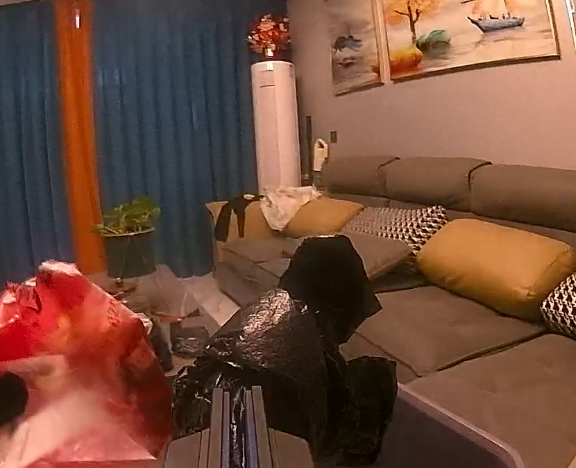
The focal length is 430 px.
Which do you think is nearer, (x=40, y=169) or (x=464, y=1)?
(x=464, y=1)

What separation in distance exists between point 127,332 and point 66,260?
3.198 metres

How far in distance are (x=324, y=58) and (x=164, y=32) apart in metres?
1.270

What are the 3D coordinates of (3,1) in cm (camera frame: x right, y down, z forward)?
(-205.5, -191.3, 241.1)

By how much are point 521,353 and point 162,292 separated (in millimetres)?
1221

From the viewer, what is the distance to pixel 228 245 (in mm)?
2585

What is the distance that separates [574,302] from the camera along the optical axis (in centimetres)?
106.2

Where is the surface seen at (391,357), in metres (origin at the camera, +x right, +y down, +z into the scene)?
(0.297, 0.340, 1.155)

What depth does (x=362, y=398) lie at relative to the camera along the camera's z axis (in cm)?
14.3

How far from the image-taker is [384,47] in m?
2.502

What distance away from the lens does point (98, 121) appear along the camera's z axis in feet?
9.669

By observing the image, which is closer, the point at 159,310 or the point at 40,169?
the point at 159,310

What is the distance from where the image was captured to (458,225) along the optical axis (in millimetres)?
1698

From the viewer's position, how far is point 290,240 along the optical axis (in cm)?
244.4

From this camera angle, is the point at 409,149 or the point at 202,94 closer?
the point at 409,149

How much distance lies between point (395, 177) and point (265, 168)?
1.319 meters

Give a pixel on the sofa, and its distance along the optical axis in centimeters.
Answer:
[481, 344], 111.4 centimeters

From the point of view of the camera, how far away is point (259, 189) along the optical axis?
346.4 cm
